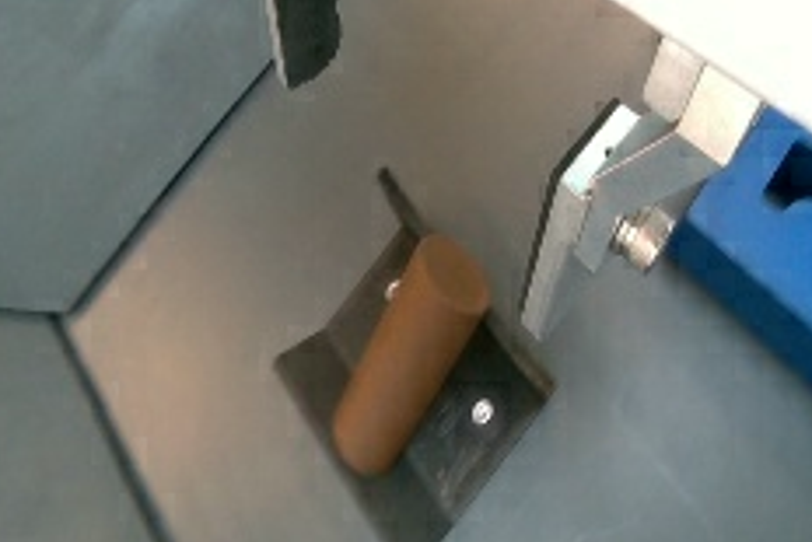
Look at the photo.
Does the small orange-brown cylindrical peg @ (421, 333) fit in 7.6 cm of space side to side?
a) Yes
b) No
a

